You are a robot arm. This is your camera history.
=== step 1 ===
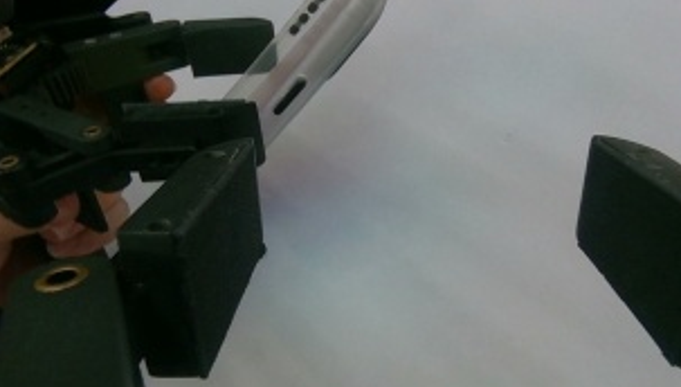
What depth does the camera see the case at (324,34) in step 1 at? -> 14.8cm
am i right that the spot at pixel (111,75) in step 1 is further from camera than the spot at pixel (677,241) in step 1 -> yes
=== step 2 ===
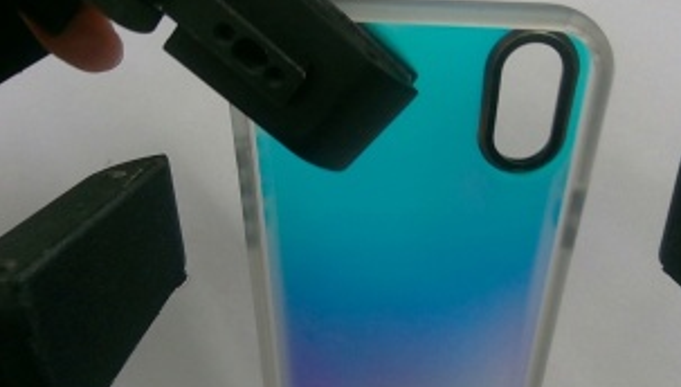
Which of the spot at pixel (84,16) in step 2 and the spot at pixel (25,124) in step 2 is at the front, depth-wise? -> the spot at pixel (84,16) in step 2
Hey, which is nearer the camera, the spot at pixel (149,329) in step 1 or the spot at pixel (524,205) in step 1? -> the spot at pixel (149,329) in step 1
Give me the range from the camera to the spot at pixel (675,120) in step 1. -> 20.1cm
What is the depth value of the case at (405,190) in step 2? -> 10.6cm
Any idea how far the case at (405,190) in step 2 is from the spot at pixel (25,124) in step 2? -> 34.6cm
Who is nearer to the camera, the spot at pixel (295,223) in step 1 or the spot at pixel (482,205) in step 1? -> the spot at pixel (482,205) in step 1
